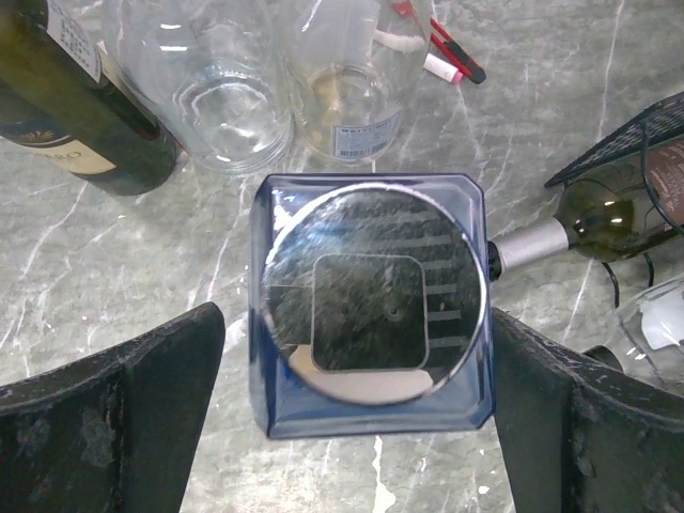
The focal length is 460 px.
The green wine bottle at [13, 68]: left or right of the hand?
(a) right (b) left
(b) left
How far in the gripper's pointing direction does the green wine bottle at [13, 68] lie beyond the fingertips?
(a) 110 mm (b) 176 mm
(a) 110 mm
